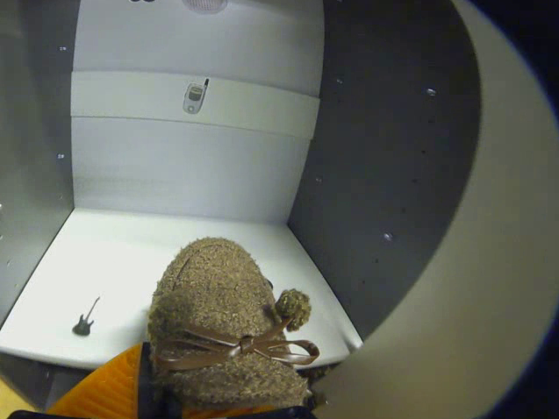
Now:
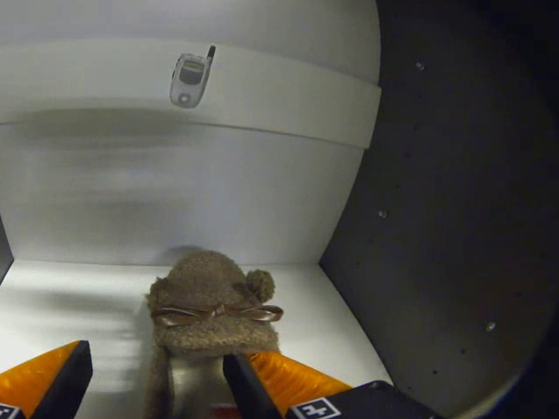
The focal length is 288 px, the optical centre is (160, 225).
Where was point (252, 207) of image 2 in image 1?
[233, 177]
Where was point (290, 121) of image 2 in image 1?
[255, 123]
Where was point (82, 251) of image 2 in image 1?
[123, 202]
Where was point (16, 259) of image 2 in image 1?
[76, 207]
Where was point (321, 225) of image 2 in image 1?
[284, 193]
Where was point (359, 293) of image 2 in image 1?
[310, 237]
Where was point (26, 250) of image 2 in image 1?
[84, 201]
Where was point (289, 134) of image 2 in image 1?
[255, 131]
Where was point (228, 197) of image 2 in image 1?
[217, 169]
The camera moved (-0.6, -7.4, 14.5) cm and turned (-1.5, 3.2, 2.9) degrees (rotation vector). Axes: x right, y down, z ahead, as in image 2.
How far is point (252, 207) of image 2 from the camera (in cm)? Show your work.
Match in image 1: (233, 177)
Lens distortion: too large to triangulate
Depth: about 24.8 cm
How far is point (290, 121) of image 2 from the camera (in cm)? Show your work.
Match in image 1: (255, 123)
Lens distortion: too large to triangulate
Depth: about 20.2 cm
